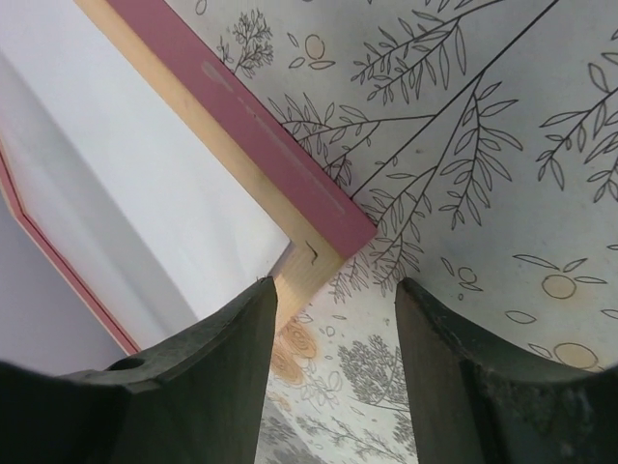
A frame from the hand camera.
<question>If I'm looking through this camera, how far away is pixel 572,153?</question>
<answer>8.9 centimeters</answer>
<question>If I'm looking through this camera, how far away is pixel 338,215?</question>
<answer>13.9 centimeters</answer>
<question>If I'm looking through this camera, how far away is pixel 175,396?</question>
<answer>6.1 centimeters</answer>
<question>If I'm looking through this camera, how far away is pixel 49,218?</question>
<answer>47.8 centimeters</answer>
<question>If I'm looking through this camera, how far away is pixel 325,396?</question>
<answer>23.9 centimeters</answer>
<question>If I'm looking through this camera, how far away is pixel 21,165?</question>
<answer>42.9 centimeters</answer>
